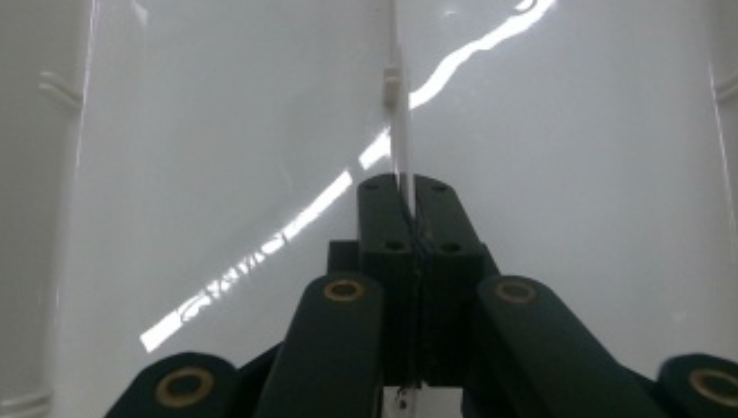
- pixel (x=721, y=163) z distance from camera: 0.159m.
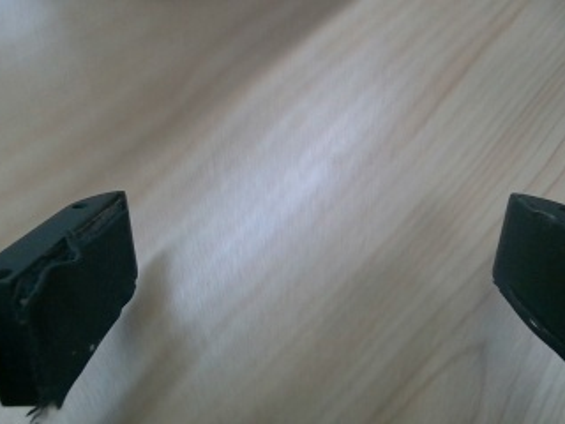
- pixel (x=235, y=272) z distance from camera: 0.109m.
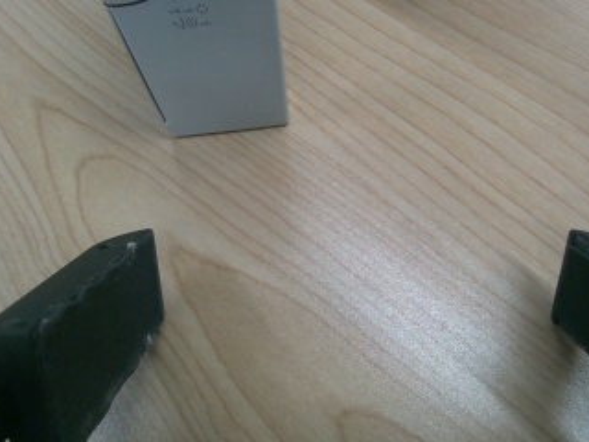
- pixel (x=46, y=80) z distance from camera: 0.139m.
